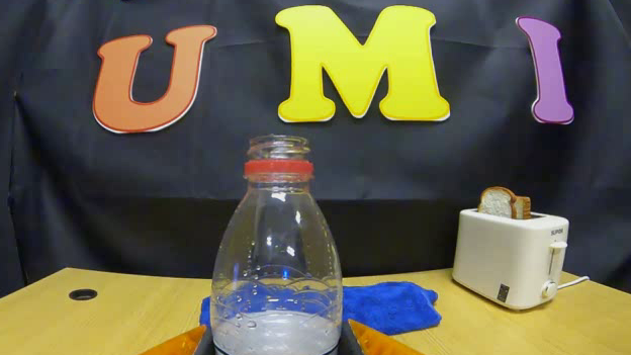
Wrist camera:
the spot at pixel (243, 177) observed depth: 0.556m
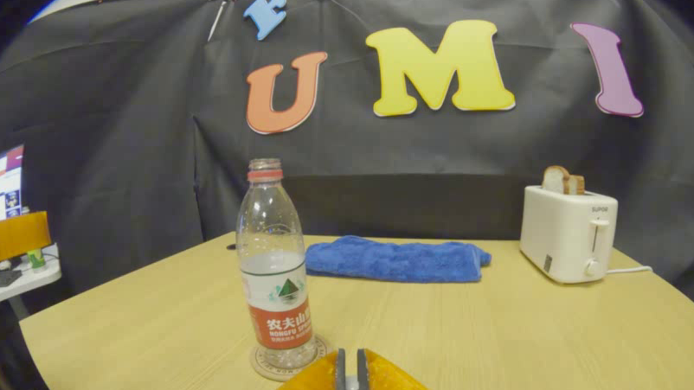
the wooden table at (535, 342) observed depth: 0.239m
